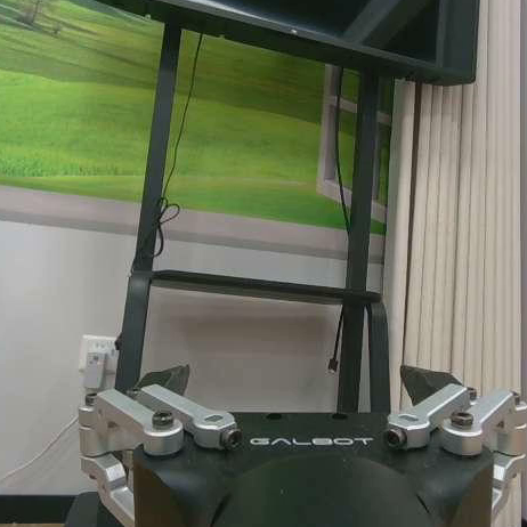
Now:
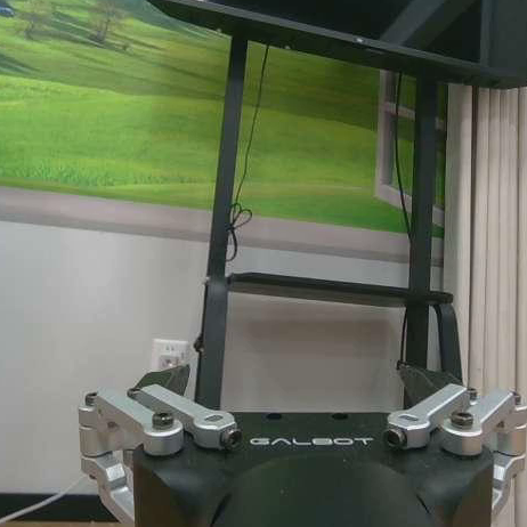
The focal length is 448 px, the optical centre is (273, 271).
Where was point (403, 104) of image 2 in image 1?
[346, 97]
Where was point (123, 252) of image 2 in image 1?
[51, 245]
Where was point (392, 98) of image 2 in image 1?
[337, 92]
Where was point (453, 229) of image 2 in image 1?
[393, 226]
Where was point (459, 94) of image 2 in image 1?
[403, 90]
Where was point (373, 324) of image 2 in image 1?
[311, 321]
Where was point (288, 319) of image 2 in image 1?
[223, 316]
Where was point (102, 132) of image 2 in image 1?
[30, 120]
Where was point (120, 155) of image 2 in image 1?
[49, 144]
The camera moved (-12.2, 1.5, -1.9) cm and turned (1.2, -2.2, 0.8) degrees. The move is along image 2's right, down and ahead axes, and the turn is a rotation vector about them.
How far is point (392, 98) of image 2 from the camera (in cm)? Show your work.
Same point in image 1: (337, 92)
Lens distortion: small
With the camera's turn undone = (337, 92) rotated by (-1.2, 2.2, -0.8) degrees = (352, 101)
Shift in x = 352 - 392 = -40 px
Pixels from centre = 352 - 273 = 79 px
Depth = (focal length * move right - pixels from centre * move ahead) / shift = (448 * (-12.2) - 79 * (-1.9)) / (-40) = (-5465.6 - (-150.1)) / (-40) = -5315.5 / (-40) = 132.9 cm
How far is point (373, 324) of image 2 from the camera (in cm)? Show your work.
Same point in image 1: (311, 321)
Lens distortion: small
With the camera's turn undone = (311, 321) rotated by (-1.2, 2.2, -0.8) degrees = (329, 330)
Shift in x = 329 - 373 = -44 px
Pixels from centre = 329 - 273 = 56 px
Depth = (focal length * move right - pixels from centre * move ahead) / shift = (448 * (-12.2) - 56 * (-1.9)) / (-44) = (-5465.6 - (-106.4)) / (-44) = -5359.2 / (-44) = 121.8 cm
